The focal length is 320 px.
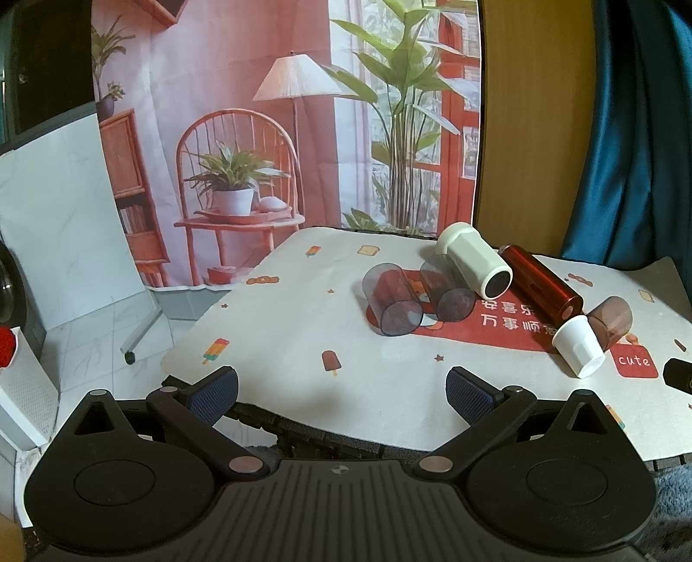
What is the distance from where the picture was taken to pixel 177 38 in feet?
2.010

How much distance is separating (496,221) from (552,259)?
0.220 m

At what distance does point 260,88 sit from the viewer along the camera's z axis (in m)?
0.708

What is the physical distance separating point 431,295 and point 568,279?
33.8 centimetres

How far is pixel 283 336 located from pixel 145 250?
2.938 ft

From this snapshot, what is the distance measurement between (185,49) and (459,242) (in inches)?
34.64

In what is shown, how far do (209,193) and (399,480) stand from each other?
1000 mm

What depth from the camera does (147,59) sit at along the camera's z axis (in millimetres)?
644

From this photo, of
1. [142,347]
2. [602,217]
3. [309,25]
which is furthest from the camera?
[142,347]

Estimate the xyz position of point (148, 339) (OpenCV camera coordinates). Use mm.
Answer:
(-793, 192, 1169)

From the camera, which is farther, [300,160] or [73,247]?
[73,247]

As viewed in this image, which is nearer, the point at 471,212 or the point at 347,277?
the point at 347,277

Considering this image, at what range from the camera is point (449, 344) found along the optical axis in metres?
0.414

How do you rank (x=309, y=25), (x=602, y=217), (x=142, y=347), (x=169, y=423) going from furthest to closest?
(x=142, y=347), (x=309, y=25), (x=602, y=217), (x=169, y=423)

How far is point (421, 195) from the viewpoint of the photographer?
82.8 centimetres

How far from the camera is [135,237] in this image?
1003mm

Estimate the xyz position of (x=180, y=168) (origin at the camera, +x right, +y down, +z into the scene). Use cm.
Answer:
(-49.2, -38.2, 85.7)

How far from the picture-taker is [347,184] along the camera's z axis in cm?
84.9

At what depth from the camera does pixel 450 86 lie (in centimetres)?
65.3

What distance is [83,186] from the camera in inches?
41.67

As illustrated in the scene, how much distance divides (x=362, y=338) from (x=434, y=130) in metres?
0.597

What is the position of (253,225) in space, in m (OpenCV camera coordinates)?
(-0.263, -0.204, 0.942)

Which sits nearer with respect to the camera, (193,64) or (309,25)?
(309,25)
